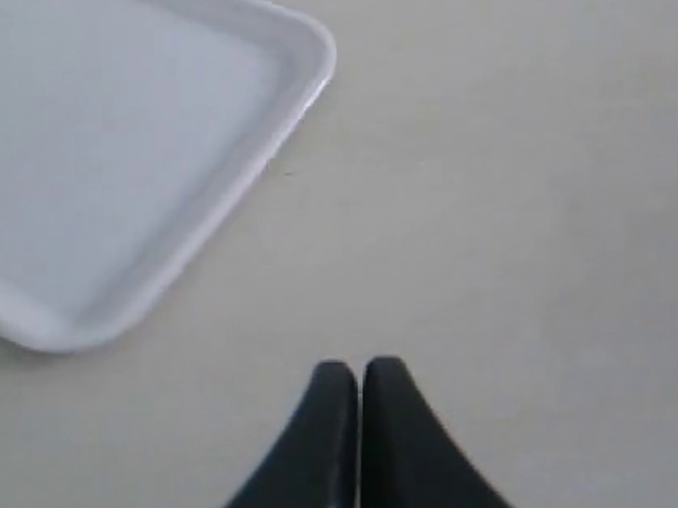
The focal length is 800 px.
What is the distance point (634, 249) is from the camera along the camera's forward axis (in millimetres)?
341

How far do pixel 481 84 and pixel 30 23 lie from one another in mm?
233

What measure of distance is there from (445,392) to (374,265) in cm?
6.1

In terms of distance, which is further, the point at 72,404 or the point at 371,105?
the point at 371,105

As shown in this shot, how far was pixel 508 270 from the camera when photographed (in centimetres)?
33.5

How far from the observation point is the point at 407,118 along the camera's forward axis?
1.245 ft

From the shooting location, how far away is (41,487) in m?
0.285

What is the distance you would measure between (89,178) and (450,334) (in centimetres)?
17.2

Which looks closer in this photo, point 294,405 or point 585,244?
point 294,405

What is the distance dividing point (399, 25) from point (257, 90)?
85 mm

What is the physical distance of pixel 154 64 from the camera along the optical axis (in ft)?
1.308

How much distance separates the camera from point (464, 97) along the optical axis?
0.386 meters

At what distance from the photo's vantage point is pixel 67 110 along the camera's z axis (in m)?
0.382

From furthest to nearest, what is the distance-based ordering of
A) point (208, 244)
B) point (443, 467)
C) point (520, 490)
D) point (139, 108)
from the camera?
point (139, 108) > point (208, 244) > point (520, 490) > point (443, 467)

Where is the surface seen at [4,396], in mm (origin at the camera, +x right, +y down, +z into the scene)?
(-122, 51, 304)

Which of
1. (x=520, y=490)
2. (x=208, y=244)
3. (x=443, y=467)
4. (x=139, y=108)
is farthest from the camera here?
(x=139, y=108)

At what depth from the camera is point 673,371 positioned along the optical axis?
12.33 inches

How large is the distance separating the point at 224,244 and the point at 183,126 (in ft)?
0.229

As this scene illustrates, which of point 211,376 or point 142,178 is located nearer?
point 211,376

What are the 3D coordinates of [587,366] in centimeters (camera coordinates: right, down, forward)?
(9.6, 4.3, 31.4)

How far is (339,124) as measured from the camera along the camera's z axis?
377 millimetres

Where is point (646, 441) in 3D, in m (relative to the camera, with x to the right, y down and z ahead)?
(0.113, 0.069, 0.299)

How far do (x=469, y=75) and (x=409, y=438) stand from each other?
1.066 ft
